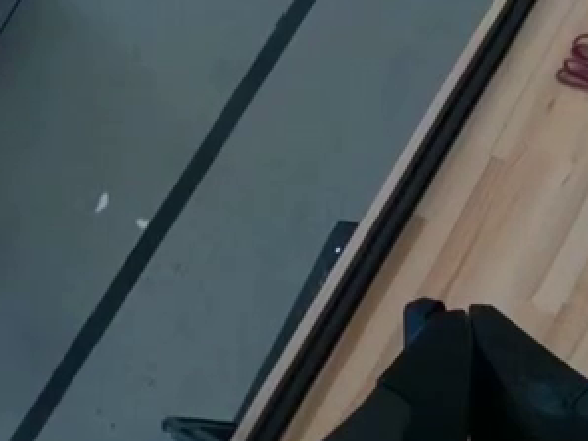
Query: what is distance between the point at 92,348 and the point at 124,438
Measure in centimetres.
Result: 26 centimetres
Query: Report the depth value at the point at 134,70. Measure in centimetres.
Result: 209 centimetres
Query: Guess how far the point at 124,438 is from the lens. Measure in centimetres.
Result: 165 centimetres
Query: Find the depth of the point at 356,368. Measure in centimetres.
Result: 55 centimetres
